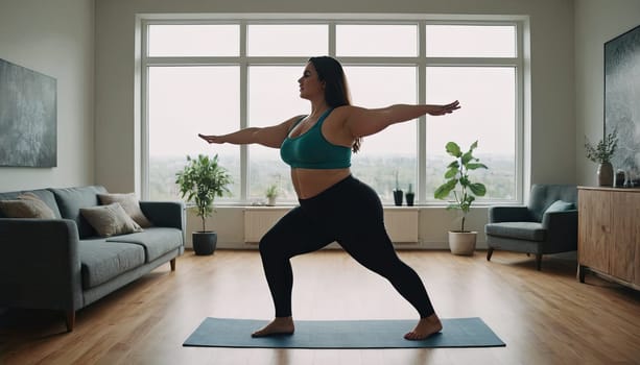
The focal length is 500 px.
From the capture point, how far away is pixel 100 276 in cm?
314

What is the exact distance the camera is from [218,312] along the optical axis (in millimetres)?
3307

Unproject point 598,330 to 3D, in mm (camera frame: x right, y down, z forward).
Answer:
(1624, 861, 2908)

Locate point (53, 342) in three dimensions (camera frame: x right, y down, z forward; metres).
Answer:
(-1.43, 0.86, 2.67)

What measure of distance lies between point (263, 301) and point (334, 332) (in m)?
0.90

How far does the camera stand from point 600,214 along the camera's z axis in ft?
13.5

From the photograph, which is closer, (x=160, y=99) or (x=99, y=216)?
(x=99, y=216)

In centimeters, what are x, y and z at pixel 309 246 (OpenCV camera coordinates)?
(-5, 34, 263)

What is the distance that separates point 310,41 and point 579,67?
3.28 meters

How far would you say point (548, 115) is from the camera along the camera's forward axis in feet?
20.1

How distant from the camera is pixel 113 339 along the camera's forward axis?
8.96 ft

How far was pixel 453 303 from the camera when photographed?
353 cm

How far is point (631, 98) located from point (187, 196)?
5.11m

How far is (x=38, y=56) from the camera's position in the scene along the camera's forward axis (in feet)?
15.6

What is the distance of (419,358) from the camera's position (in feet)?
7.89

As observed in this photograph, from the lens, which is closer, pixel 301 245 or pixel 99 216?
pixel 301 245

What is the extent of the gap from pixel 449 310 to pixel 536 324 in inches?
21.9

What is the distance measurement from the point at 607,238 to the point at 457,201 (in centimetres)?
234

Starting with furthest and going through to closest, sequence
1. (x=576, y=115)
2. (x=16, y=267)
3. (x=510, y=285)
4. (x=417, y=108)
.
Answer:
(x=576, y=115)
(x=510, y=285)
(x=16, y=267)
(x=417, y=108)

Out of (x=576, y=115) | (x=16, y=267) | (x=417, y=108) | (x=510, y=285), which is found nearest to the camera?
(x=417, y=108)

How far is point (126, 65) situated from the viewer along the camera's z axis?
6.17m

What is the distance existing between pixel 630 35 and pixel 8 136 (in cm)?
568

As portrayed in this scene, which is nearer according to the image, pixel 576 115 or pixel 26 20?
pixel 26 20
